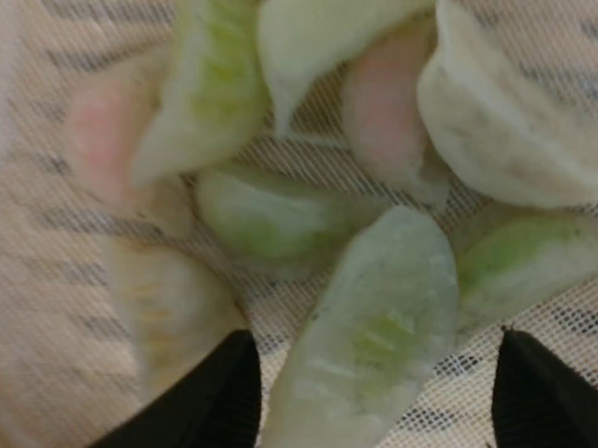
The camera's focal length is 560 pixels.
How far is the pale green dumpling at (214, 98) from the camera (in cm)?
10.2
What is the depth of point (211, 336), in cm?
12.4
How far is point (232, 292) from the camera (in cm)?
13.5
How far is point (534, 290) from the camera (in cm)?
12.2
